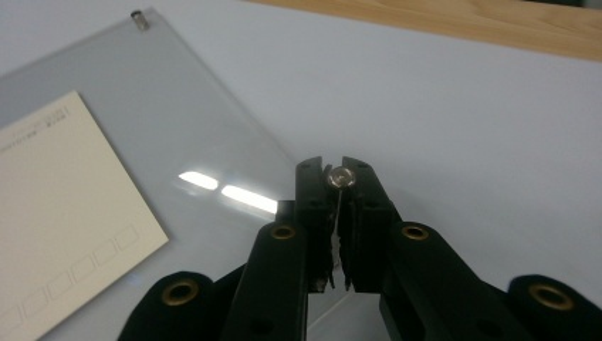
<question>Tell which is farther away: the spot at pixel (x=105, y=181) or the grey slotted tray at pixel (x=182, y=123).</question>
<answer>Grey slotted tray not found</answer>
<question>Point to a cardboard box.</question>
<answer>No cardboard box visible</answer>
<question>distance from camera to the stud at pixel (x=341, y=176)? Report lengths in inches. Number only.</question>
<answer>4</answer>
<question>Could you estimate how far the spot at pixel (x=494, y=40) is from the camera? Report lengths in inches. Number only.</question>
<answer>9</answer>
